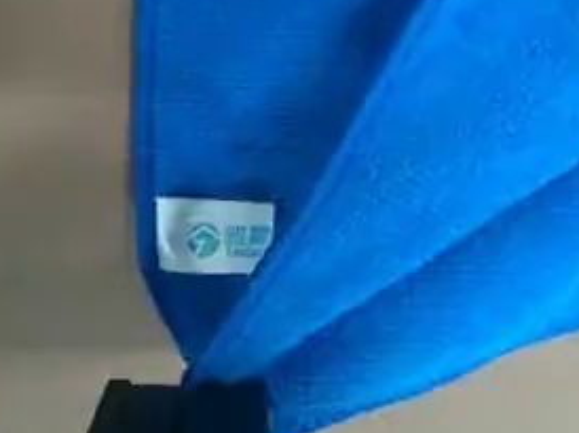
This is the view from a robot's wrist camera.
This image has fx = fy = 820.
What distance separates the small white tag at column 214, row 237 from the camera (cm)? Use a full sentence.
Seen from the camera, the small white tag at column 214, row 237 lies at a depth of 23.5 centimeters.

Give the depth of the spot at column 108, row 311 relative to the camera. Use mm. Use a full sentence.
Measured from the camera, the spot at column 108, row 311 is 246 millimeters away.

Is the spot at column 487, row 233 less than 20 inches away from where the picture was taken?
yes

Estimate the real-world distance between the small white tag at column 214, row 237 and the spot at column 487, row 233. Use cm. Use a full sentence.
The distance separating the small white tag at column 214, row 237 and the spot at column 487, row 233 is roughly 7.7 centimeters.

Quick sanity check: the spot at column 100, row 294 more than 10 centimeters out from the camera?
yes

